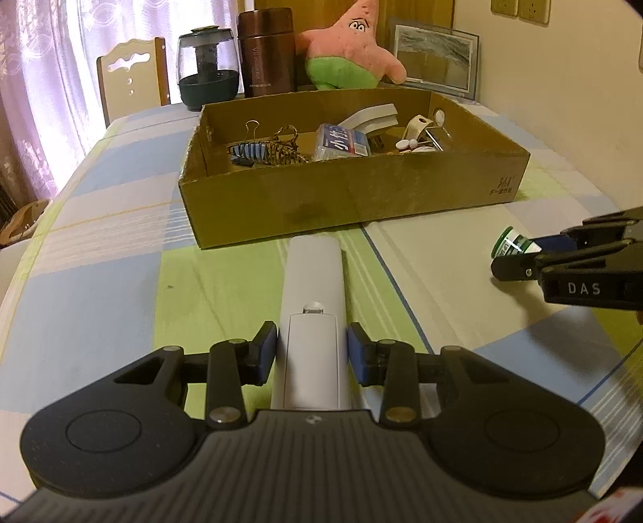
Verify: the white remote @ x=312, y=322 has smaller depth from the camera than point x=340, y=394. No.
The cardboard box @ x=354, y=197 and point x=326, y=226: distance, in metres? 0.035 metres.
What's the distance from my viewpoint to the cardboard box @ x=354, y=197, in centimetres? 23.7 centimetres.
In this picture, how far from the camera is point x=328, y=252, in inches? 8.2 inches.
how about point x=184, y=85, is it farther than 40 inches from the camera No.
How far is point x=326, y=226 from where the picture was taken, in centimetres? 25.4 centimetres.
